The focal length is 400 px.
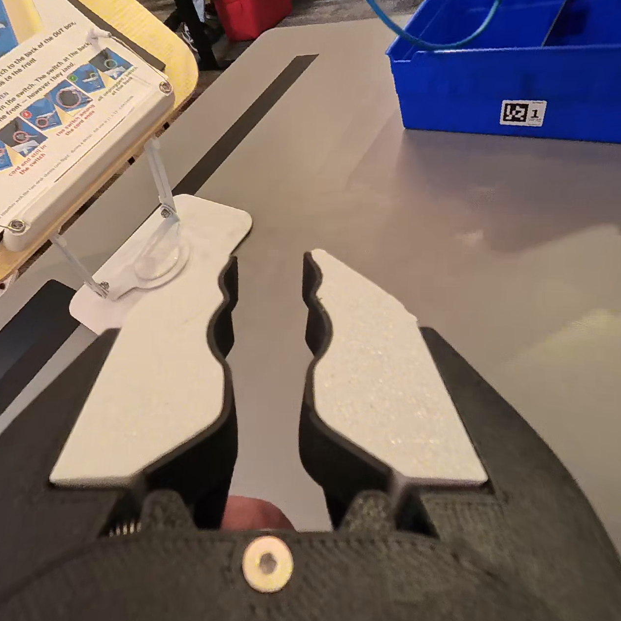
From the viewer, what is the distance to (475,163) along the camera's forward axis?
0.46 metres

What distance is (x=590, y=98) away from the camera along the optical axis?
39.4 cm

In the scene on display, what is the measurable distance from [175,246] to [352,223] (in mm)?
220

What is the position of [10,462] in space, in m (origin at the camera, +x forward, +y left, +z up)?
(0.061, 0.049, -0.024)

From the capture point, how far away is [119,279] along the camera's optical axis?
1.570 ft

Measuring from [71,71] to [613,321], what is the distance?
0.51 m

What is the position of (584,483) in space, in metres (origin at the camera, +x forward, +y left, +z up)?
(0.279, -0.171, -0.108)

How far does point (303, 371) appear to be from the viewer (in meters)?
0.36

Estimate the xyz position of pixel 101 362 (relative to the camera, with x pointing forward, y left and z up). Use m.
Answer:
(0.080, 0.044, -0.011)

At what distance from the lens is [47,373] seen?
431 millimetres

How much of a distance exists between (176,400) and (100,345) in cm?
2.5

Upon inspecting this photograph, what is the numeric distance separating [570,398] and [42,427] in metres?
0.34

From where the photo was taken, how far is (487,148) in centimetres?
46.3

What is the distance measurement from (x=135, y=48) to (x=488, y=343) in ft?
1.41

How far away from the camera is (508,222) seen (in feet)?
1.32

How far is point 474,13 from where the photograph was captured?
0.53m

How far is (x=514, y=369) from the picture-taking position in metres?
0.33

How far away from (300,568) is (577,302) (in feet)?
1.20
